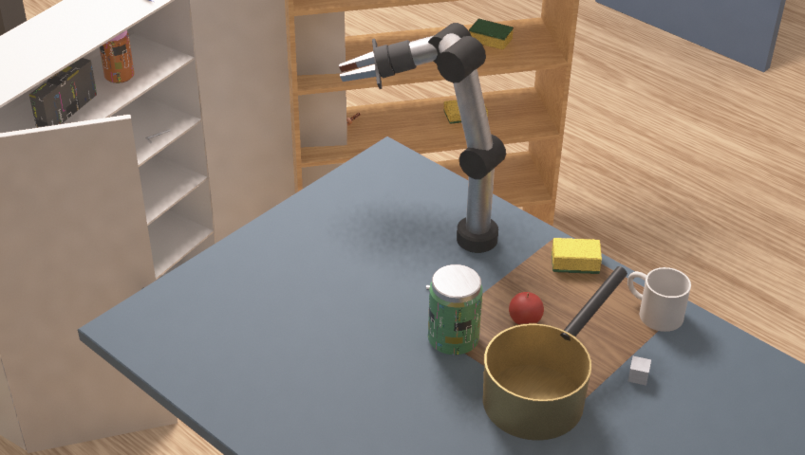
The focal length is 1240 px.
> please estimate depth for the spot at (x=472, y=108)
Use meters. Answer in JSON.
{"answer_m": 2.15}
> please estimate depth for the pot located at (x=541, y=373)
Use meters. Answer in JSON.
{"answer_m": 2.08}
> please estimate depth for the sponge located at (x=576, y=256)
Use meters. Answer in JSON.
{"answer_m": 2.26}
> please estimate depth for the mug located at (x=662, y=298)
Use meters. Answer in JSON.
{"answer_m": 2.12}
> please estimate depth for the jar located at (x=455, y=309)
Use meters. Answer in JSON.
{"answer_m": 2.04}
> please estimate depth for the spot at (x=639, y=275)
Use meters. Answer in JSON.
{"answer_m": 2.17}
